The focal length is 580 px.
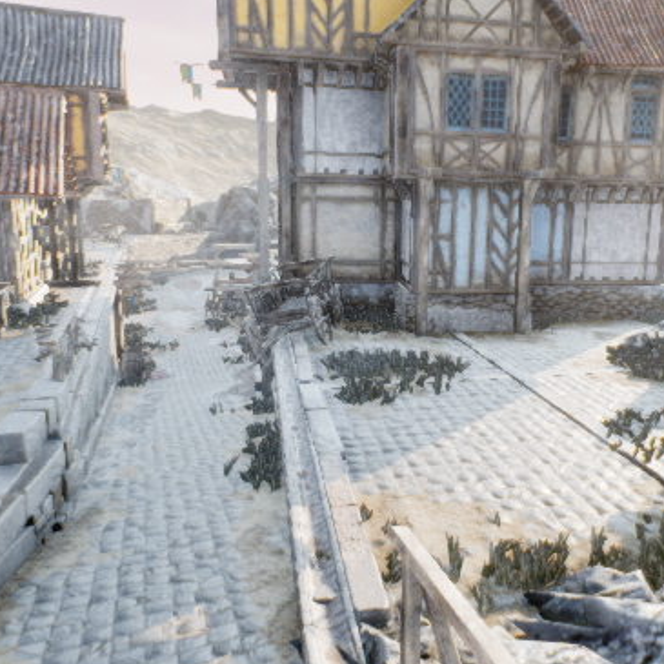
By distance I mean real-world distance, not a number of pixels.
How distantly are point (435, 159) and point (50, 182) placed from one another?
404 inches

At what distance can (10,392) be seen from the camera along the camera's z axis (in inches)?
426

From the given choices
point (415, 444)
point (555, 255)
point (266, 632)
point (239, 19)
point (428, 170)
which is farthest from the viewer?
point (555, 255)

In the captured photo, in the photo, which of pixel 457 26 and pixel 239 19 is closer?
pixel 457 26

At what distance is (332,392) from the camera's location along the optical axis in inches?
412

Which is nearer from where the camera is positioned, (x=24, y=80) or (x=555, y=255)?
(x=555, y=255)

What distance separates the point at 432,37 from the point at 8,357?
11.7 m

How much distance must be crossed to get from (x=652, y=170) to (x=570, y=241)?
2950 millimetres

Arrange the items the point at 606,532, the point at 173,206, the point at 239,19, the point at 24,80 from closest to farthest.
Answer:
1. the point at 606,532
2. the point at 239,19
3. the point at 24,80
4. the point at 173,206

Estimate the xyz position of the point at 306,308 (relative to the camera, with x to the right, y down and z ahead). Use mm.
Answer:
(-527, -594, 13761)

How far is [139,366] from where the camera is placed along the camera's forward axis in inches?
874

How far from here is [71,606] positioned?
613 centimetres

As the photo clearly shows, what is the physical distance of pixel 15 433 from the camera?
7.54m

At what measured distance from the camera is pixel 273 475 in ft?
29.9

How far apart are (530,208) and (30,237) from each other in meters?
14.7

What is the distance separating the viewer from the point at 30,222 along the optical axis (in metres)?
18.7

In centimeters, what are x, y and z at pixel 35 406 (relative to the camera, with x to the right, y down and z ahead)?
(-392, 96, 845)

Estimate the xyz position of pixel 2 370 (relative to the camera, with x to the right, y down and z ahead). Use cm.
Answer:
(-625, 68, 1214)

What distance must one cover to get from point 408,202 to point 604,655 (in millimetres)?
12670

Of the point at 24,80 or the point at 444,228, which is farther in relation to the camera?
the point at 24,80

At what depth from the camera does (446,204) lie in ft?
46.9

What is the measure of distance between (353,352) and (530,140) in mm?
6987

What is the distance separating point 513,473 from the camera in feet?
23.8
